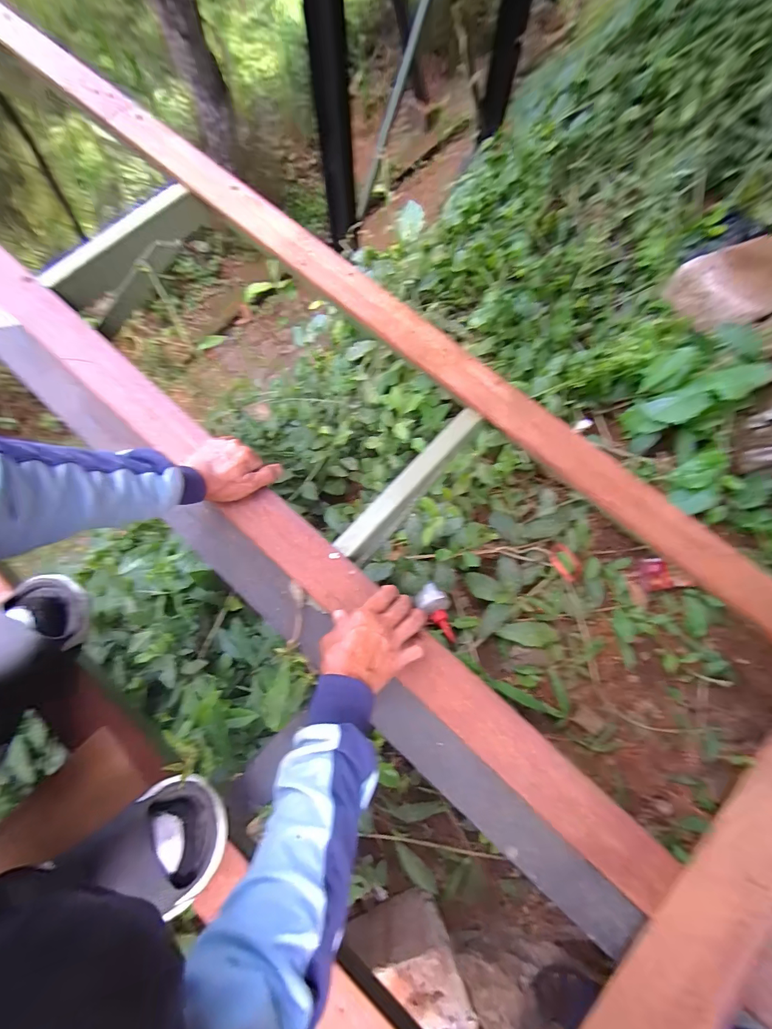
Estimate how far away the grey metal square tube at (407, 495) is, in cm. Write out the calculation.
Endpoints: (479, 416), (344, 556)
Actual size ~ 28.6 cm
Size in pixels = sqrt((479 - 344)**2 + (556 - 416)**2) = 194 px
Focal length ~ 390 px
Distance from the camera = focal length * actual size / size in pixels = 390 * 28.6 / 194 = 57.5 cm
